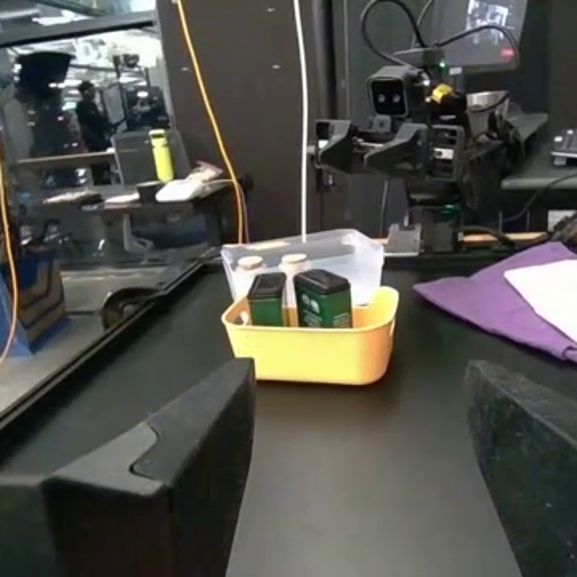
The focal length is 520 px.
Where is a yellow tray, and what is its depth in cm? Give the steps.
Pixel: (305, 355)
Edge pixels: (233, 347), (391, 334)
Span in the image = √((391 − 233)² + (347 − 334)²) = 159 px
Real span ≈ 13.9 cm
Depth = focal length × real span / span in the image = 520 × 13.9 / 159 = 45.5 cm
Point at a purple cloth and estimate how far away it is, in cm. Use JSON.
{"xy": [480, 297], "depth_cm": 60.3}
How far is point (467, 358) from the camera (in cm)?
48.4
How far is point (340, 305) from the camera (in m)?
0.459
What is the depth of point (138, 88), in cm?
343.6
